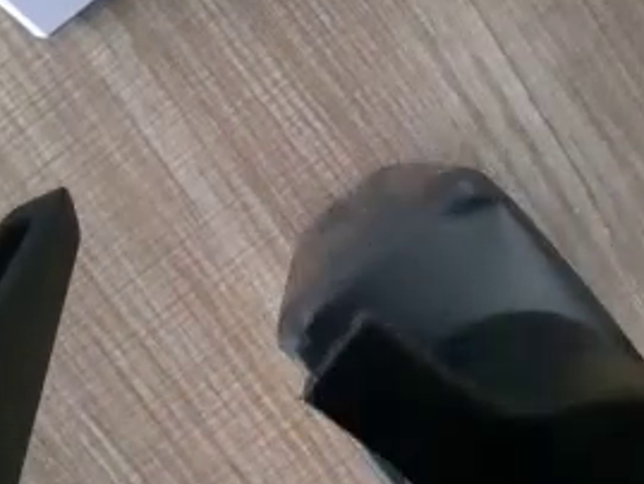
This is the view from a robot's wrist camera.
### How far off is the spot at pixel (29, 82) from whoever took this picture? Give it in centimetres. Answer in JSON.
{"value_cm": 18.9}

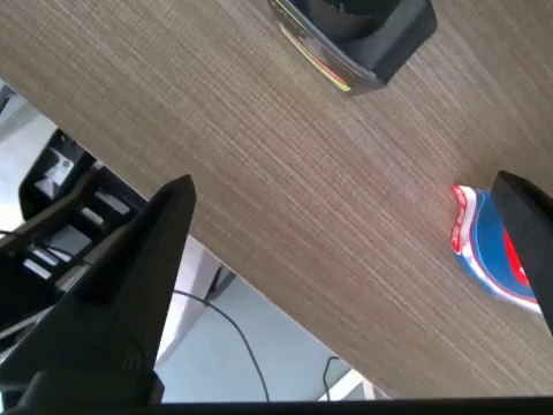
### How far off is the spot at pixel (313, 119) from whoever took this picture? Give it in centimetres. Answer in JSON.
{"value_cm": 23.6}

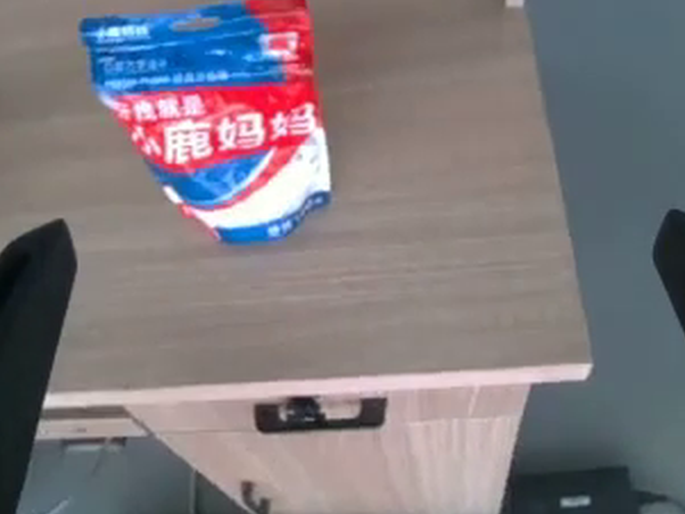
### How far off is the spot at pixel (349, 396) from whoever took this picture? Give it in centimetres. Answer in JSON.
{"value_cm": 57.2}

